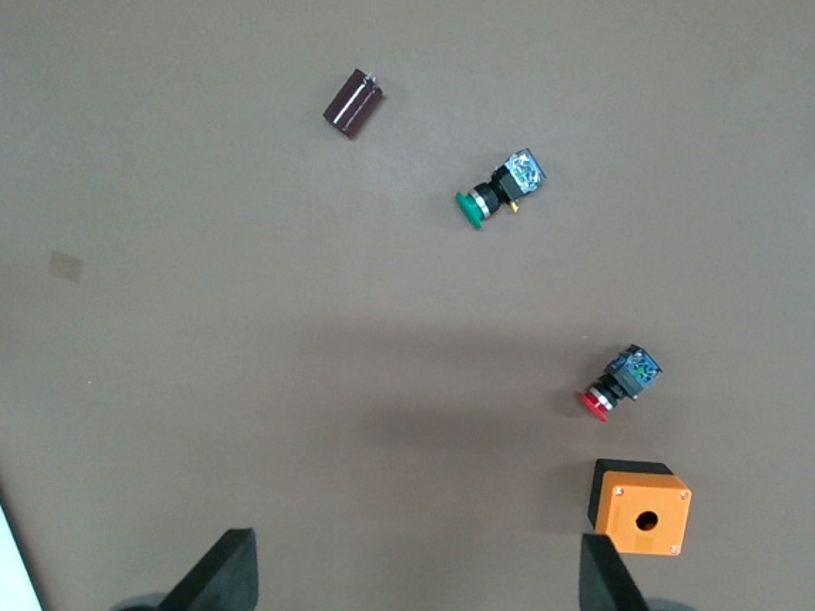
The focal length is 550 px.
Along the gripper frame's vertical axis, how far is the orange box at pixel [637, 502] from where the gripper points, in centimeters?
down 13.2 cm

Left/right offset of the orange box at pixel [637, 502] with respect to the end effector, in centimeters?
right 18.4 cm

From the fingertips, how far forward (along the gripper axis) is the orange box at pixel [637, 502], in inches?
13.6 in

